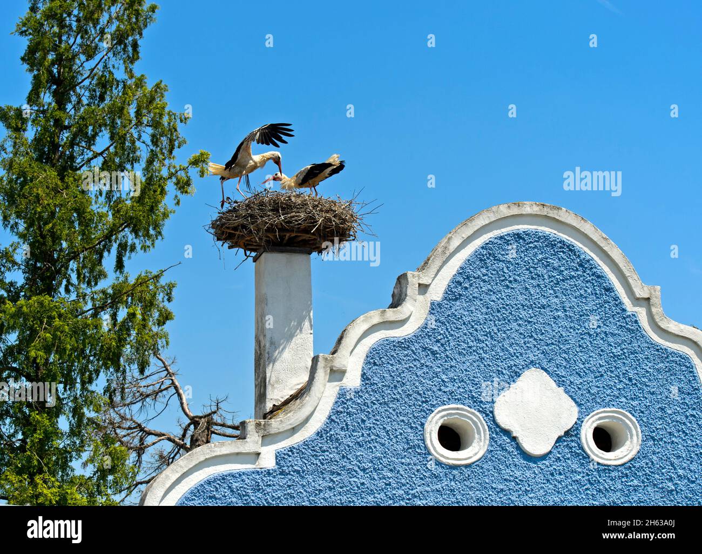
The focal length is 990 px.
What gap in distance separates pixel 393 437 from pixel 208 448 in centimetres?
177

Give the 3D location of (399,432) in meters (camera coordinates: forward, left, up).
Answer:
(9.47, -0.46, -1.48)

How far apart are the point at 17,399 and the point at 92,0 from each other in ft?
25.8

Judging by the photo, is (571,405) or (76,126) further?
(76,126)

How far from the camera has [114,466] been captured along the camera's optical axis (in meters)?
16.8

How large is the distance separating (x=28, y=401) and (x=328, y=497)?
9.63m

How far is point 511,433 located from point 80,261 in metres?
10.7

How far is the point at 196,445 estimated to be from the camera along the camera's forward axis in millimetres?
15594

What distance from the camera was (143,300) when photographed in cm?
1794

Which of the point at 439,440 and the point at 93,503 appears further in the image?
the point at 93,503

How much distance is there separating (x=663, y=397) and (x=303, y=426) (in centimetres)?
388

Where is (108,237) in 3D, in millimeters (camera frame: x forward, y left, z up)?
(18188, 4450, 734)

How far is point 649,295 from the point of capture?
34.6 feet

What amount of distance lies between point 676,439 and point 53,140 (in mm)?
12744

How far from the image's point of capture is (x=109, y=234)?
18.2m

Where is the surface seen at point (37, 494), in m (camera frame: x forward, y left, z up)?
(15.95, 5.05, -3.50)

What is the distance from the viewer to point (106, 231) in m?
18.2

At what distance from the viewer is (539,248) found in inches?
409

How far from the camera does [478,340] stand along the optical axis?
9938 mm

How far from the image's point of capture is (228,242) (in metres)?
13.0
